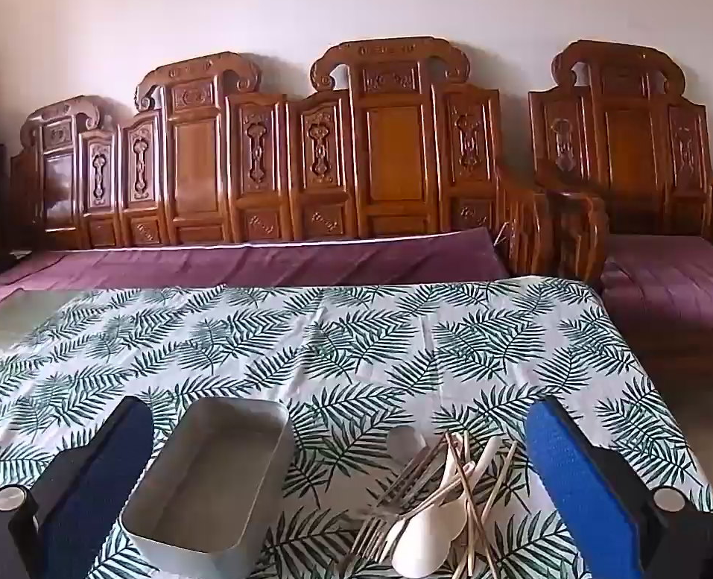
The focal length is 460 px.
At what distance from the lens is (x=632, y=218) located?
1315mm

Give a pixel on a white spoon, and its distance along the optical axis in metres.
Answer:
[428,539], 0.344 metres

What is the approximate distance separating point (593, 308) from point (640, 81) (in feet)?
3.387

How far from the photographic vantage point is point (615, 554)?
0.067m

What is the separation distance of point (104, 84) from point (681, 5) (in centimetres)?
224.3

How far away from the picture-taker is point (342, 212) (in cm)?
147.7

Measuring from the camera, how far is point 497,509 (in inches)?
15.46

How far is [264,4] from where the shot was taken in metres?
1.345

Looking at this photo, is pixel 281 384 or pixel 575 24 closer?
pixel 281 384

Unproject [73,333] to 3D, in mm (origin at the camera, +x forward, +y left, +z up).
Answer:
(771, 549, -90)

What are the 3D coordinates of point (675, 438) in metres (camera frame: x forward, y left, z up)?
(0.425, -0.377, -0.178)

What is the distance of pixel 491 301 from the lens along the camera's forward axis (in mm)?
781

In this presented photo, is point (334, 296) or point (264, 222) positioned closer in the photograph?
point (334, 296)

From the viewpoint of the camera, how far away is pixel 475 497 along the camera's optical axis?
1.344 feet

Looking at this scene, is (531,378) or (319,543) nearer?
(319,543)

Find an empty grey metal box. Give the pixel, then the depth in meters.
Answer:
(212, 497), 0.426 meters

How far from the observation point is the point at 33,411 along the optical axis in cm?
54.6

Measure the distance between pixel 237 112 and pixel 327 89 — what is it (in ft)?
1.063

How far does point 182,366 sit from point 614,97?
147.0 cm

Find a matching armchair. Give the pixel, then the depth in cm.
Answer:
[670, 235], 129.2 cm

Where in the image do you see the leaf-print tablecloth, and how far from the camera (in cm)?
(342, 337), 70.8 cm

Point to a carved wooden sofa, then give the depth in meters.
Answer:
(267, 188), 1.500 meters
